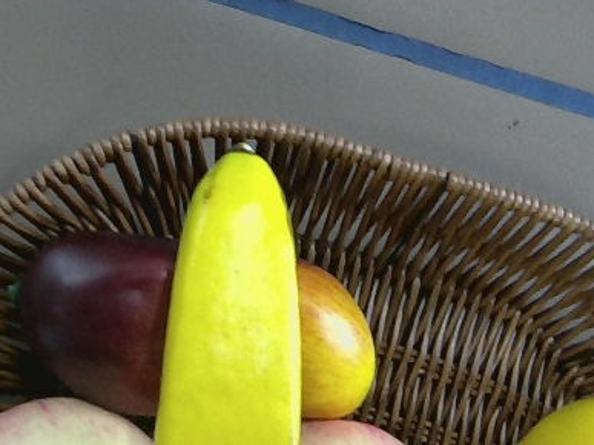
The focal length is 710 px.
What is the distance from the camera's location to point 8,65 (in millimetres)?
270

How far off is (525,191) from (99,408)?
19.1 centimetres

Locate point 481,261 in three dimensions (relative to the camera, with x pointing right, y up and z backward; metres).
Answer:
(0.070, -0.015, -0.277)

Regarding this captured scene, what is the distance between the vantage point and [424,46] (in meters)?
0.30

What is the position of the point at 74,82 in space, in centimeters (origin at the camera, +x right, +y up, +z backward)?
(-8.8, 5.5, -27.4)

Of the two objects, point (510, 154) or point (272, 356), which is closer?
point (272, 356)

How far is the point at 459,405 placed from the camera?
0.29 metres

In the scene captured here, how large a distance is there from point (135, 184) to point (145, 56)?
64 mm

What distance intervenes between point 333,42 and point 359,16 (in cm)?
1.5

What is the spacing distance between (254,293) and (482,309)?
0.13 meters

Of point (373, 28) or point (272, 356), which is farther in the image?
point (373, 28)

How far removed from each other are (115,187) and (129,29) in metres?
0.07

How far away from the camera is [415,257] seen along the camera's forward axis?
277 millimetres

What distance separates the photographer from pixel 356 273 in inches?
10.99

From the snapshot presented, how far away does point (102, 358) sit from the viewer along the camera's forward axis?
215mm

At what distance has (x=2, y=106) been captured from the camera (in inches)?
10.58

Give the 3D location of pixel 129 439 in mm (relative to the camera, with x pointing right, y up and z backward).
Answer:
(-50, -65, -207)

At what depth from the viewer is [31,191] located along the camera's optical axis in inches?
8.93

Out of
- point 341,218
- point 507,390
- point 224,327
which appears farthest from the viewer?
point 507,390

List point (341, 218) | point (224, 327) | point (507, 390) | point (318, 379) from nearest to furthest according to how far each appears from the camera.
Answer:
point (224, 327) → point (318, 379) → point (341, 218) → point (507, 390)

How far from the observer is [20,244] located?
0.23 m

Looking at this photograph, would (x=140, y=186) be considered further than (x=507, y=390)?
No

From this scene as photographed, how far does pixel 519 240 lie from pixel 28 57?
0.20 meters
